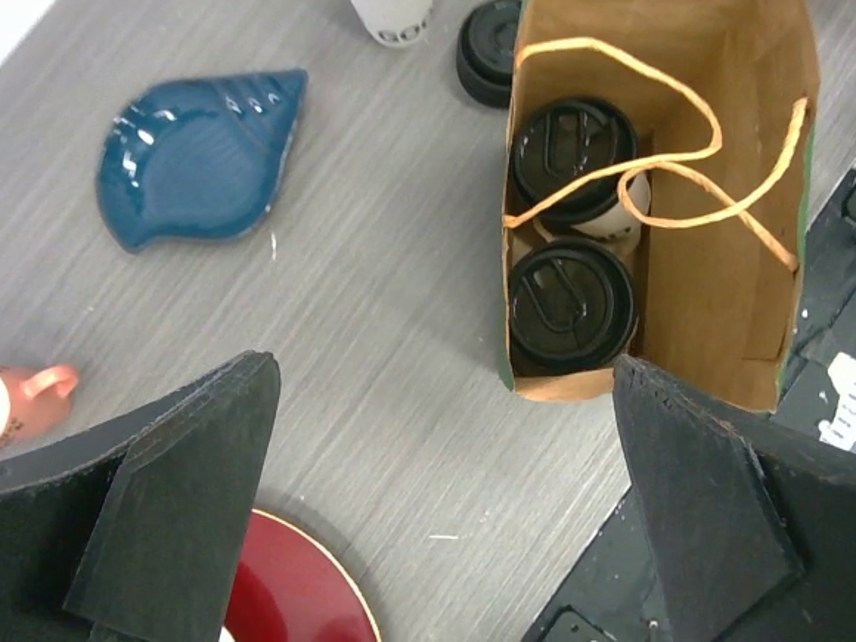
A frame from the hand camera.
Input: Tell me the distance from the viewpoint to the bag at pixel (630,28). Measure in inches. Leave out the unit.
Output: 12.4
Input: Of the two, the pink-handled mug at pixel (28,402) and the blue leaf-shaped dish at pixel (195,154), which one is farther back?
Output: blue leaf-shaped dish
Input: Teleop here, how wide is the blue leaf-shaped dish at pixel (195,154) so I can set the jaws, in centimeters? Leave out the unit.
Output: 16.5
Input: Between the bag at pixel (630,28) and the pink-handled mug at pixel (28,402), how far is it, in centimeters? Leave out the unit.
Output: 50.1
